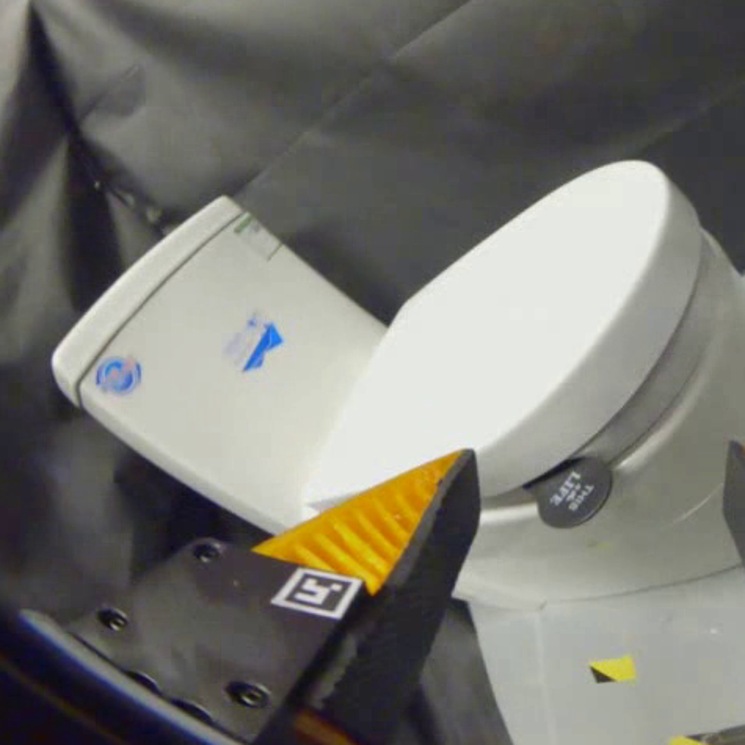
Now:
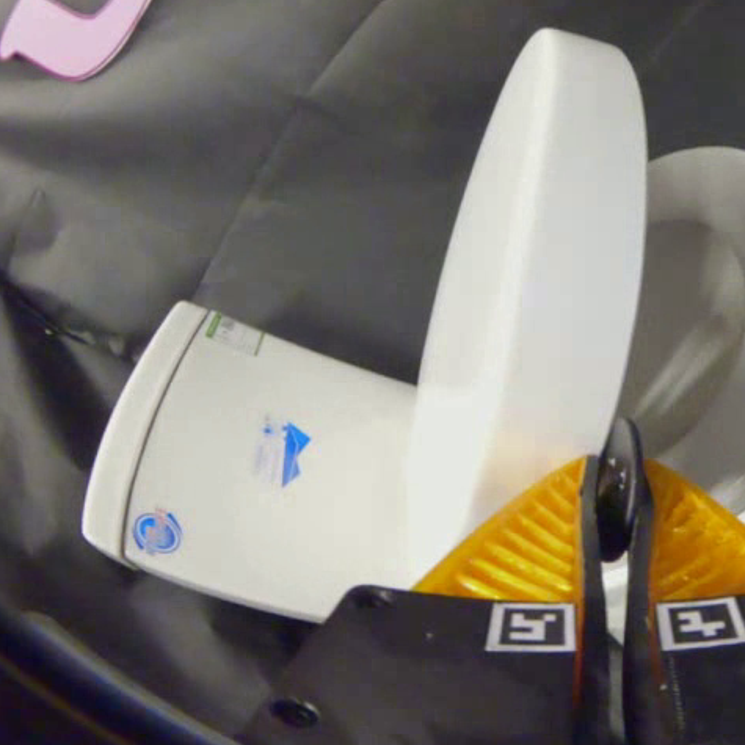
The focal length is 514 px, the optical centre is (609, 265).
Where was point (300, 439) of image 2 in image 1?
[274, 339]
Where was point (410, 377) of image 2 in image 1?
[385, 320]
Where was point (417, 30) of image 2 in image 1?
[501, 32]
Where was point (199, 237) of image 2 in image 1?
[260, 148]
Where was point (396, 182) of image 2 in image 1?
[437, 156]
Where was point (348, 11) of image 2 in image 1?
out of view
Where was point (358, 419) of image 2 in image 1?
[329, 339]
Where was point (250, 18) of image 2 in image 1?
out of view
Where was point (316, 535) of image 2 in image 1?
[251, 420]
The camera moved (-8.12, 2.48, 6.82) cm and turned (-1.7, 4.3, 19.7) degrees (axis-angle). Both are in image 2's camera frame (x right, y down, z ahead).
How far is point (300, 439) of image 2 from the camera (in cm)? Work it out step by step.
Same point in image 1: (274, 339)
Lens distortion: too large to triangulate
Estimated depth ≈ 38.2 cm
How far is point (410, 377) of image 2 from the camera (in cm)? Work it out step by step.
Same point in image 1: (385, 320)
Lens distortion: too large to triangulate
Estimated depth ≈ 75.5 cm
